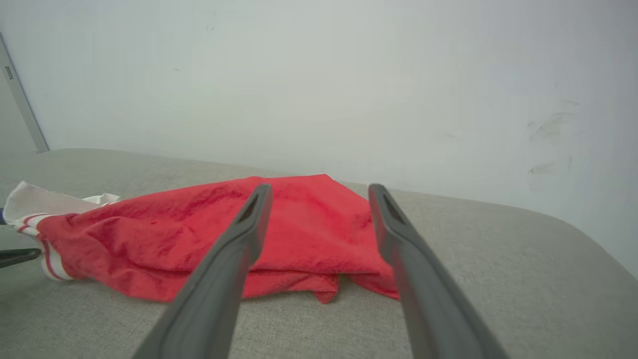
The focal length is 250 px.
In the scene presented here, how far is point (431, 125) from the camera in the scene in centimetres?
51.8

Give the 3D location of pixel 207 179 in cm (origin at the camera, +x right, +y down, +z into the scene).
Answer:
(-18.6, 0.6, 40.9)

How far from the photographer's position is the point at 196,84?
0.586 meters

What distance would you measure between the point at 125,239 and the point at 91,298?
0.061 m

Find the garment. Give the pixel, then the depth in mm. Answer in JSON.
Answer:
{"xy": [150, 234], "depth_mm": 217}

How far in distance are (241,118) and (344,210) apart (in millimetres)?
427

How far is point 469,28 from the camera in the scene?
0.433 metres

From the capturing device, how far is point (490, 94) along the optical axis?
0.471m

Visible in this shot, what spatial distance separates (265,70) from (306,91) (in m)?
0.102

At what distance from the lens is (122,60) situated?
1.967ft

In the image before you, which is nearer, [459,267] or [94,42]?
[459,267]

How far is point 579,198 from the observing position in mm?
515

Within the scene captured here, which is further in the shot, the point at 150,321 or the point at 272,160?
the point at 272,160

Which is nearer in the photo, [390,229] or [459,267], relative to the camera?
[390,229]

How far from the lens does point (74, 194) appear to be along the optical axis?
33.9 centimetres

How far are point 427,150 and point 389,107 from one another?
0.133 m

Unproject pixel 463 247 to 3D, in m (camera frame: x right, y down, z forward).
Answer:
(0.182, 0.088, 0.296)

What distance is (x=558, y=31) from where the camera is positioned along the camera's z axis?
1.324ft
